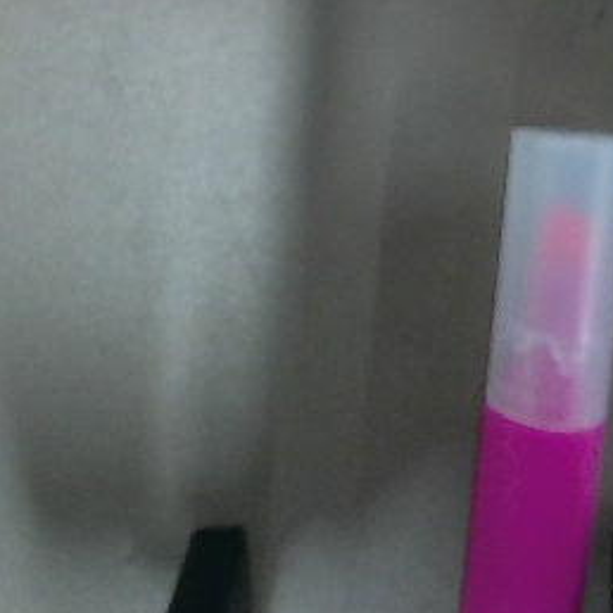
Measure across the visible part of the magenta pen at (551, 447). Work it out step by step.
True size ≈ 1.5 cm
Edges: (481, 439), (601, 453)
Size in pixels = √((601 - 481)² + (453 - 439)²) = 121 px
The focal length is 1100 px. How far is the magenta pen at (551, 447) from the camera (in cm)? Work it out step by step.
Distance = focal length · true size / size in pixels = 1100 · 1.5 / 121 = 13.6 cm
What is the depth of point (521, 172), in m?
0.137
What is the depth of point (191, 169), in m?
0.142
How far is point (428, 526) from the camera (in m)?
0.149
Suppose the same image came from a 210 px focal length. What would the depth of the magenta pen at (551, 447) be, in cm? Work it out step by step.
Distance = focal length · true size / size in pixels = 210 · 1.5 / 121 = 2.6 cm
